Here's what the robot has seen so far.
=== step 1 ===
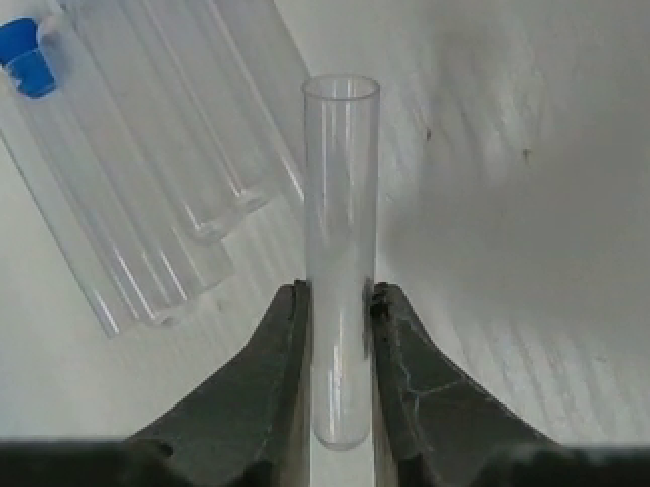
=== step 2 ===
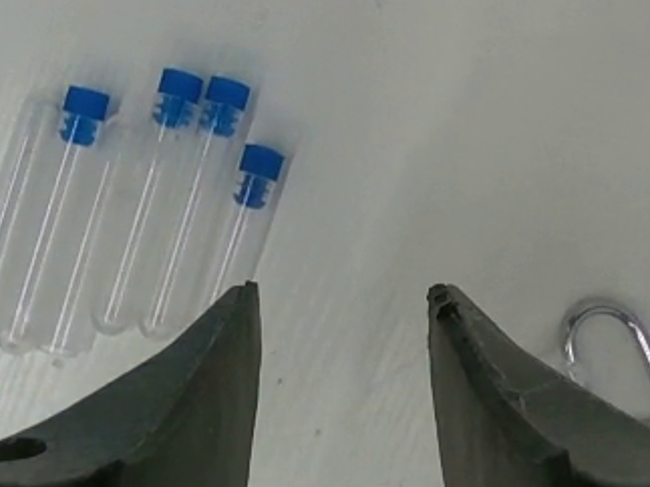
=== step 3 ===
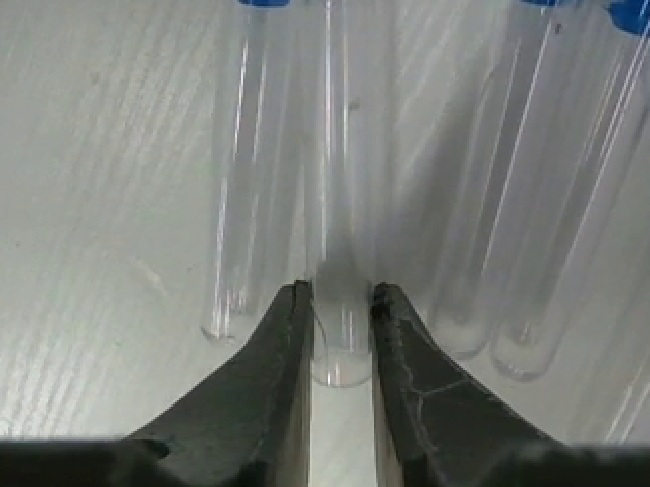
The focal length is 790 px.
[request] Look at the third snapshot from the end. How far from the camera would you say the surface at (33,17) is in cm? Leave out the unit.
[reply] 19.8
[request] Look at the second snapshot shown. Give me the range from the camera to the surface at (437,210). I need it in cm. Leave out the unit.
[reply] 25.6
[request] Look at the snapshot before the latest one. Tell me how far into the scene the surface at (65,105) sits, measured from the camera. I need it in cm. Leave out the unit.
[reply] 23.9
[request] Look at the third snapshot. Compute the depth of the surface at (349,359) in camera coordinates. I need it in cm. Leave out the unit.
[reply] 15.9
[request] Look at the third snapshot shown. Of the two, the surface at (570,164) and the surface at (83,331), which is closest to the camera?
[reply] surface at (570,164)
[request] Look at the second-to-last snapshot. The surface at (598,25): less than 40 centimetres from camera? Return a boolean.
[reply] True
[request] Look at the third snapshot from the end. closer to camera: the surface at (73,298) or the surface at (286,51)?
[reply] surface at (286,51)
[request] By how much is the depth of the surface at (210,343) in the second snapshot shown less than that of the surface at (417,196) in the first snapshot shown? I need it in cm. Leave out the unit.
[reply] 5.5
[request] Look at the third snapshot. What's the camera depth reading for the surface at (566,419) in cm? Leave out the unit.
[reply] 15.8
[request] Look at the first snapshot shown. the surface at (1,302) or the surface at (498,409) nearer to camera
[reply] surface at (498,409)
